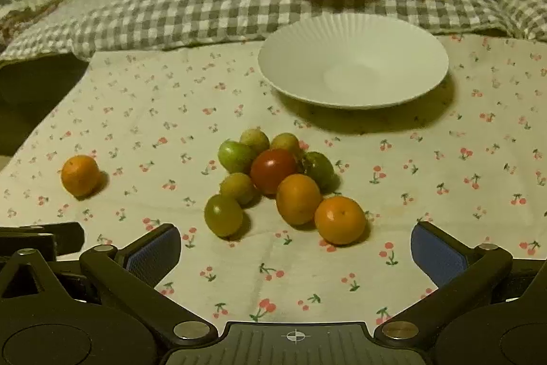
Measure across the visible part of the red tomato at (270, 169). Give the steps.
Physical span: about 3.8 cm
Opposite edges: (255, 185), (289, 152)
Span in pixels = sqrt((289 - 255)^2 + (185 - 152)^2) = 47 px
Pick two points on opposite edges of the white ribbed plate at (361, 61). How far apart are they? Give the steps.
Physical span: about 21.0 cm
Opposite edges: (258, 61), (448, 61)
Span in pixels = 448 - 258 = 190 px
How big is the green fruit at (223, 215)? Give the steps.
Physical span: about 3.2 cm
Opposite edges: (210, 197), (235, 232)
Span in pixels = sqrt((235 - 210)^2 + (232 - 197)^2) = 43 px
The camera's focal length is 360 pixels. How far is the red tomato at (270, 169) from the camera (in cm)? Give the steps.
Depth = focal length * physical span / span in pixels = 360 * 3.8 / 47 = 29.1 cm
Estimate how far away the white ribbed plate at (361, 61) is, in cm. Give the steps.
Depth = focal length * physical span / span in pixels = 360 * 21.0 / 190 = 39.8 cm
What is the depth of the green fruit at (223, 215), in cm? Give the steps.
Depth = focal length * physical span / span in pixels = 360 * 3.2 / 43 = 26.8 cm
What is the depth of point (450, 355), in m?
0.048
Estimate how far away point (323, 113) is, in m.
0.369
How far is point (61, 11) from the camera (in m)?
0.710
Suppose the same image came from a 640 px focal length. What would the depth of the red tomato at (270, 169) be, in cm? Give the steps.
Depth = focal length * physical span / span in pixels = 640 * 3.8 / 47 = 51.7 cm
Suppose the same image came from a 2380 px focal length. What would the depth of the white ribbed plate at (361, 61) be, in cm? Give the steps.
Depth = focal length * physical span / span in pixels = 2380 * 21.0 / 190 = 263.1 cm
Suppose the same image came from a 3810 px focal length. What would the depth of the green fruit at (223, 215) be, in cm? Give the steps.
Depth = focal length * physical span / span in pixels = 3810 * 3.2 / 43 = 283.5 cm
